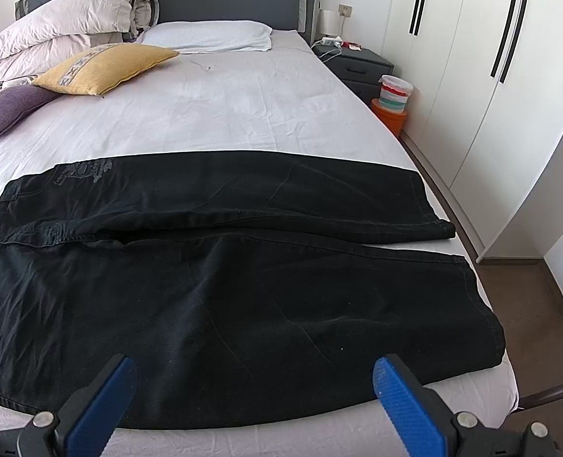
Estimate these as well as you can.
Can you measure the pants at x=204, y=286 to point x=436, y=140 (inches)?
64.9 inches.

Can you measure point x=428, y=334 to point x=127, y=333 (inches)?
11.5 inches.

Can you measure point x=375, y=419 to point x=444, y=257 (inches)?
8.4 inches.

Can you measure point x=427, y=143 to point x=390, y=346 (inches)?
65.3 inches.

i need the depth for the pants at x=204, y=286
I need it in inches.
10.8 inches.

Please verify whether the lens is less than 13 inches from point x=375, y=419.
Yep.

